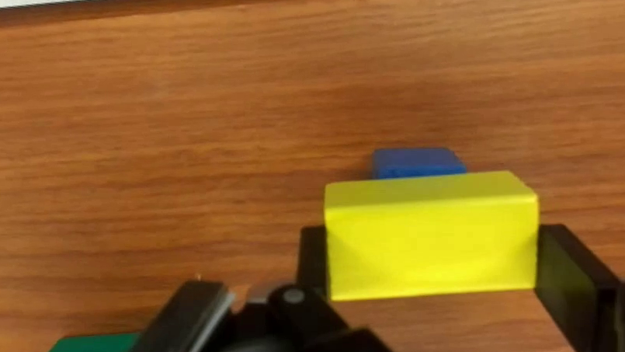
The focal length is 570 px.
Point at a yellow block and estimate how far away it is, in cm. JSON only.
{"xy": [430, 234], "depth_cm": 16.5}
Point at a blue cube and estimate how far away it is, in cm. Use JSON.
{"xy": [409, 162], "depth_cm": 19.9}
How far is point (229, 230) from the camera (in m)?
0.228
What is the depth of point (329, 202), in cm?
16.9
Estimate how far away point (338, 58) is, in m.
0.210
